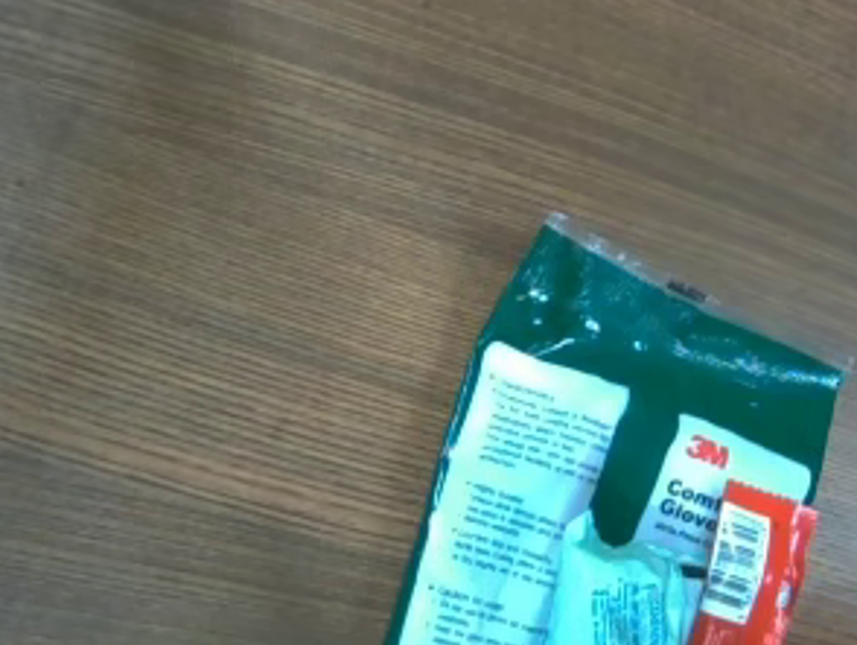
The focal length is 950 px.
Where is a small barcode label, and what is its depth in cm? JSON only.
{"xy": [741, 550], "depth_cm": 27.9}
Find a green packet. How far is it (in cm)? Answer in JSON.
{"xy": [631, 401], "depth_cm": 31.3}
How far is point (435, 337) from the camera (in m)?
0.310
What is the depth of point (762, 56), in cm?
35.2
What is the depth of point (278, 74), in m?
0.301
